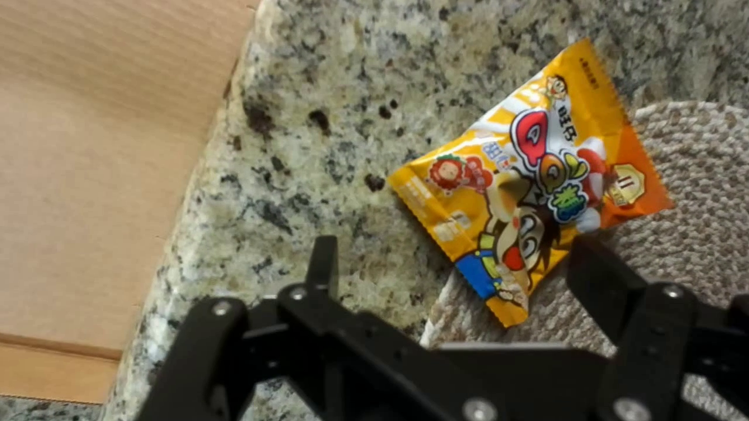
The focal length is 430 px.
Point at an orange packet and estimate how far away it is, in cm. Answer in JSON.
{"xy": [526, 181], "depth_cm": 18.7}
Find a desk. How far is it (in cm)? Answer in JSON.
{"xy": [281, 193], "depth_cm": 17.3}
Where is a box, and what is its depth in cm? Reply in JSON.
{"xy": [88, 176], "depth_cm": 24.4}
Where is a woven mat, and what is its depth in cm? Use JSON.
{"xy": [702, 193], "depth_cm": 26.1}
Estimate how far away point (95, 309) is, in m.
0.256
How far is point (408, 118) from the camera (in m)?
0.188
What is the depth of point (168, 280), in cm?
16.6
